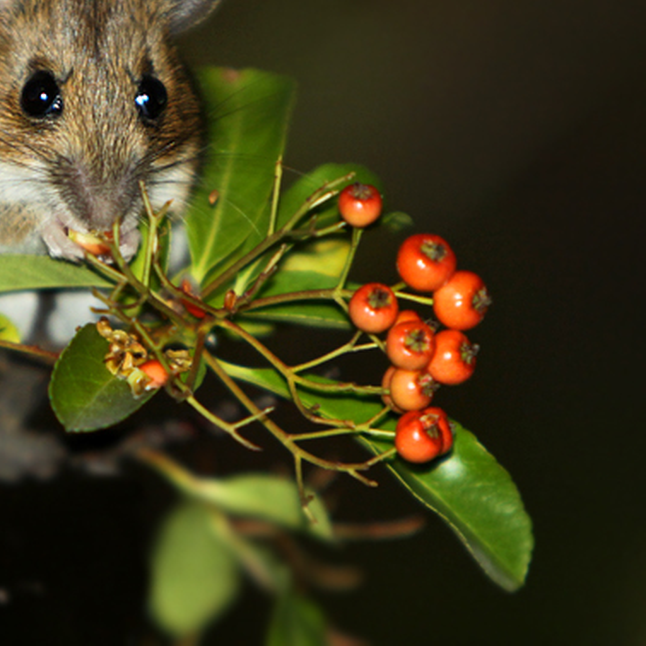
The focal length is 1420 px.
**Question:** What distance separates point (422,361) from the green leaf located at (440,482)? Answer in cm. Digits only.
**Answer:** 1.6

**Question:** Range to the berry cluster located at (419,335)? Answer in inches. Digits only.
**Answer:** 6.8

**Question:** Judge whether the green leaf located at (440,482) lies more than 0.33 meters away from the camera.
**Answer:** no

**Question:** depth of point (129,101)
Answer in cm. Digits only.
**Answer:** 24.4

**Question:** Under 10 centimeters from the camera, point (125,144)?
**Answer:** no

